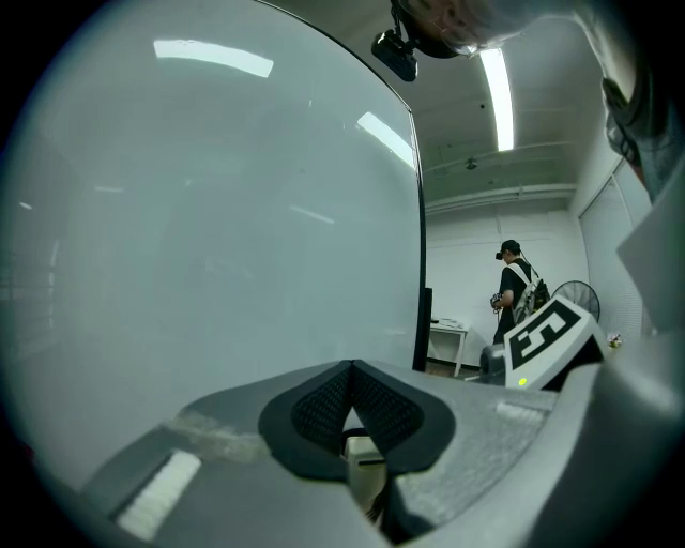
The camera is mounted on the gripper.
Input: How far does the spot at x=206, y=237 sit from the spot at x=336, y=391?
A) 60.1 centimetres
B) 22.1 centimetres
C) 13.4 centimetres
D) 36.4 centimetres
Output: C
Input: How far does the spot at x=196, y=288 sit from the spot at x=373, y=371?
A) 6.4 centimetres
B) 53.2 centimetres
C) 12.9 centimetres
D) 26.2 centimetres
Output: C
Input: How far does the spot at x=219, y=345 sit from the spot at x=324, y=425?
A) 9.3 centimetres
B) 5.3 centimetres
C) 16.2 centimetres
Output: A
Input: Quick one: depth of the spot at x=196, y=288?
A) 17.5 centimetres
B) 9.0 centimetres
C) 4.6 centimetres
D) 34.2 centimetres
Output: B
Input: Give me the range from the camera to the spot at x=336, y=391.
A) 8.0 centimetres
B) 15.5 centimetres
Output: A
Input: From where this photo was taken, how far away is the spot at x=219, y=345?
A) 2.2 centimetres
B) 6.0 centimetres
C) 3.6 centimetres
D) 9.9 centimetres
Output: D
